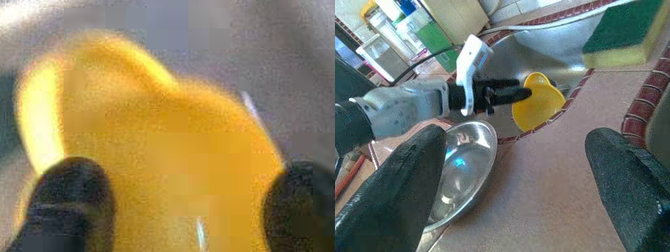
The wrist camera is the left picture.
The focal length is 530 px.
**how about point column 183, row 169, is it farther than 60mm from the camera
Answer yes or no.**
Yes

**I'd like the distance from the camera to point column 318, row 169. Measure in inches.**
3.8

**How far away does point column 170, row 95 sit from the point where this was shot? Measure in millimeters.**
159

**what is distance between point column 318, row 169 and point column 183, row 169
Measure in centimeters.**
6.4

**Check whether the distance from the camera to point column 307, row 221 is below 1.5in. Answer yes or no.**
No

